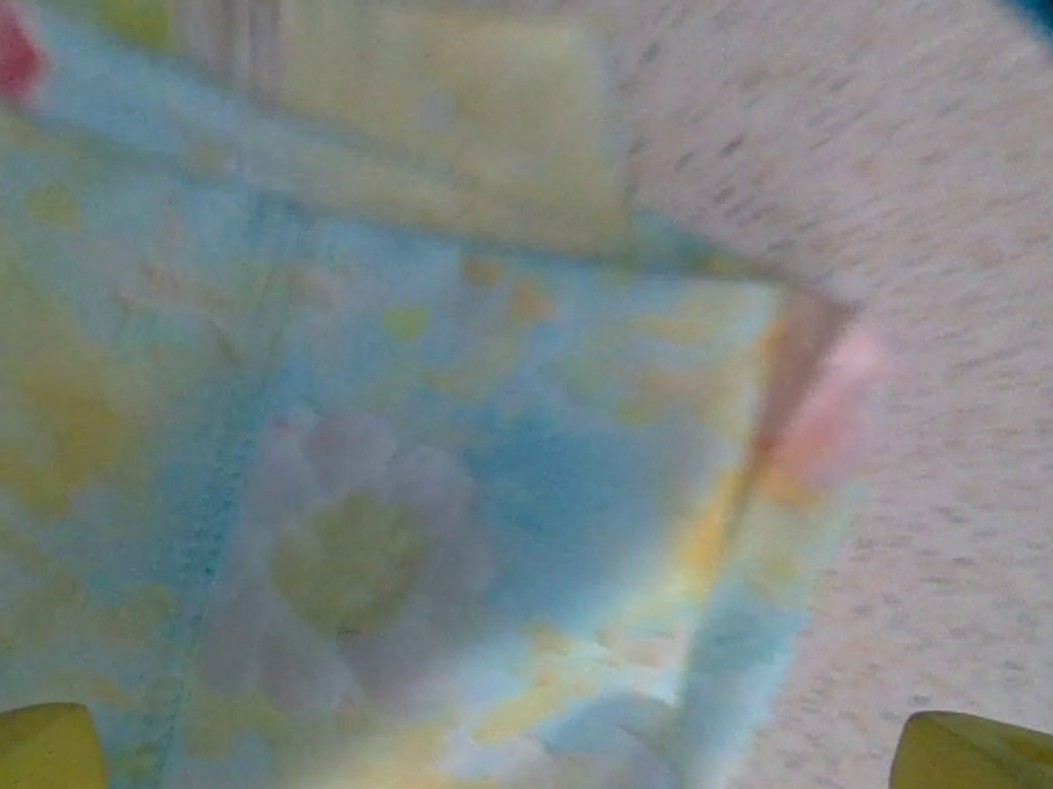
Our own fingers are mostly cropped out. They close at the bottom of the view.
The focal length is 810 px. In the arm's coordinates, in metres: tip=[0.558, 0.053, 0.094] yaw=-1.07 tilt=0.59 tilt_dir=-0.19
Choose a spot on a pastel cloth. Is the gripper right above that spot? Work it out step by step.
Pastel cloth: at (415, 532)
Going straight down, the gripper lands at: (359, 627)
Offset right in the image ~ 0.011 m
Offset up in the image ~ 0.019 m
Image right, in the arm's axes = (cos(yaw), sin(yaw)) = (cos(-1.07), sin(-1.07)) = (0.480, -0.877)
Image up, in the arm's axes = (-sin(yaw), cos(yaw)) = (0.877, 0.480)
Move = offset right * image right + offset up * image up = 0.011 * (0.480, -0.877) + 0.019 * (0.877, 0.480) = (0.022, -0.001) m
Goal = tip + move = (0.558, 0.053) + (0.022, -0.001) = (0.580, 0.052) m
Length of the move = sqrt(0.022**2 + (-0.001)**2) = 0.022 m
Lined up (within 0.02 m)? 0.022 >= 0.02, so no
